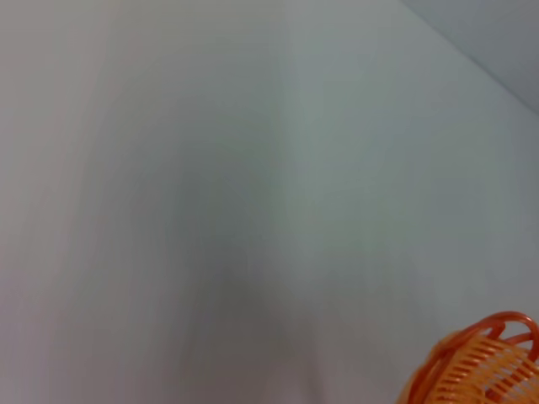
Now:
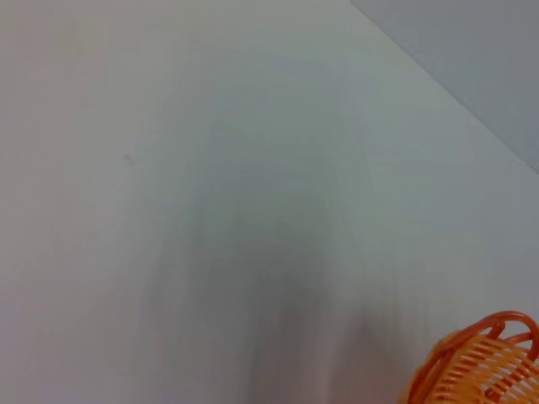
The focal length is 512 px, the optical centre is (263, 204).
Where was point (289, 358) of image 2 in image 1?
[165, 299]
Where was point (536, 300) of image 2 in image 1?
[444, 196]
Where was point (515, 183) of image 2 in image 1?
[434, 77]
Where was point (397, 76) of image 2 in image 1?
out of view
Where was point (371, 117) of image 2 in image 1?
[268, 23]
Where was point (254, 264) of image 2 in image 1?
[123, 211]
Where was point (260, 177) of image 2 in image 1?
[128, 113]
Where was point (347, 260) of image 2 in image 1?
[234, 189]
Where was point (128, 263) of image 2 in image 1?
out of view
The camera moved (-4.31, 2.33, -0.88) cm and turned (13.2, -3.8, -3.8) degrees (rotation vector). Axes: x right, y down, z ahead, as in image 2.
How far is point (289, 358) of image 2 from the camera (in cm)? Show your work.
Match in image 1: (165, 299)
Lens distortion: small
Corrected for the turn = (165, 299) rotated by (-13.2, 3.8, 3.8) degrees = (184, 421)
Shift in x = 184 - 289 = -105 px
Pixels from centre = 184 - 263 = -79 px
Depth = (focal length * move right - pixels from centre * move ahead) / shift = (512 * (-4.31) - (-79) * (-0.88)) / (-105) = (-2206.72 - 69.52) / (-105) = -2276.24 / (-105) = 21.7 cm
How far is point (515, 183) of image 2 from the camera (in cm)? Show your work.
Match in image 1: (434, 77)
Lens distortion: small
Corrected for the turn = (434, 77) rotated by (-13.2, 3.8, 3.8) degrees = (472, 208)
Shift in x = 472 - 515 = -43 px
Pixels from centre = 472 - 263 = 209 px
Depth = (focal length * move right - pixels from centre * move ahead) / shift = (512 * (-4.31) - 209 * (-0.88)) / (-43) = (-2206.72 - (-183.92)) / (-43) = -2022.8 / (-43) = 47.0 cm
